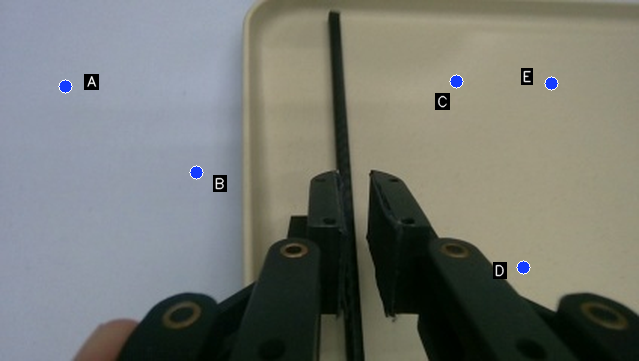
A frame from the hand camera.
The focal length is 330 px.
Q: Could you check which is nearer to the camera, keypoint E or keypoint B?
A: keypoint B
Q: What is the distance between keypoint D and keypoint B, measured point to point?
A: 13.3 centimetres
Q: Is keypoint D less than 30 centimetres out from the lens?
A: yes
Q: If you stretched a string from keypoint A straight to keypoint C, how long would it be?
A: Estimated: 19.0 centimetres.
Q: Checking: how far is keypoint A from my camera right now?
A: I'd say 14.8 centimetres.
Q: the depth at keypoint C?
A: Keypoint C sits about 17.3 centimetres away.
